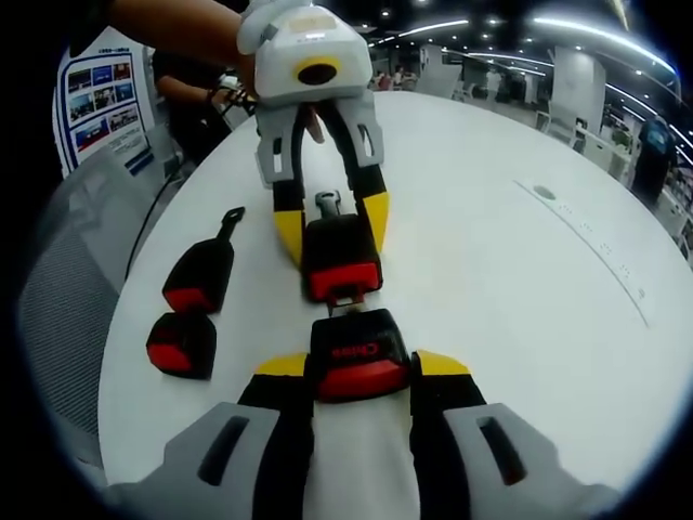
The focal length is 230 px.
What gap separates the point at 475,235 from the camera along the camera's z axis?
0.198 metres

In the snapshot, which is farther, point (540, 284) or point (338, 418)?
point (540, 284)

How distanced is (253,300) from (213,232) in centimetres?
13.5

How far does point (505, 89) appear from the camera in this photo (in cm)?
325.3

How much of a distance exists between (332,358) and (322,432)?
46mm

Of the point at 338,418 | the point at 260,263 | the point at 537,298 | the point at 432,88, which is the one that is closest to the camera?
the point at 338,418

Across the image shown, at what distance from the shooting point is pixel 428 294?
0.158m

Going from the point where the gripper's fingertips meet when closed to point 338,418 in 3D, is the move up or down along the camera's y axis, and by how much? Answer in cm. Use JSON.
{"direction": "down", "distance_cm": 2.6}

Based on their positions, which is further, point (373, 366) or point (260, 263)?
point (260, 263)

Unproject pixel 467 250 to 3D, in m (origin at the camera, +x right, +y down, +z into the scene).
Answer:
(0.100, -0.006, 0.185)

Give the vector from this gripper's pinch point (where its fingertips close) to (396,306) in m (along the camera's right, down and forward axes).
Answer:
(0.025, -0.028, 0.028)

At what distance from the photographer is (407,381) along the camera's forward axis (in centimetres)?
10.6

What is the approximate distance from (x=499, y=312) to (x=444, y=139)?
0.423 metres

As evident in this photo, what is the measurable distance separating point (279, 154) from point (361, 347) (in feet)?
0.462

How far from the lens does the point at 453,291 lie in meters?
0.156

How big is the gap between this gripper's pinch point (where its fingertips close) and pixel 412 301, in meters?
0.056

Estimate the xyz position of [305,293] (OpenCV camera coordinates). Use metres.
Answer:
(-0.036, 0.027, 0.168)

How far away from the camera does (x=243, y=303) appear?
16.4cm

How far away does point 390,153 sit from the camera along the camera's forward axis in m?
0.364

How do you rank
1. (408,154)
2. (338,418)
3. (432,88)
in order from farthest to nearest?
(432,88), (408,154), (338,418)

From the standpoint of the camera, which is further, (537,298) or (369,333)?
(537,298)

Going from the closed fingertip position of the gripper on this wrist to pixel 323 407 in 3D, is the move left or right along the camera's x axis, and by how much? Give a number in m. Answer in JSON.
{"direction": "left", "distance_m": 0.021}

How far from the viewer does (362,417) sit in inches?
4.03

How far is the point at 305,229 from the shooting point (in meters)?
0.176

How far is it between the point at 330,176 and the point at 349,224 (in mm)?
169

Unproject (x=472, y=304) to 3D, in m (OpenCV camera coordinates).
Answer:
(0.085, 0.034, 0.147)

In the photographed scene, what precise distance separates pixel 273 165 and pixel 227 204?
7.44 inches
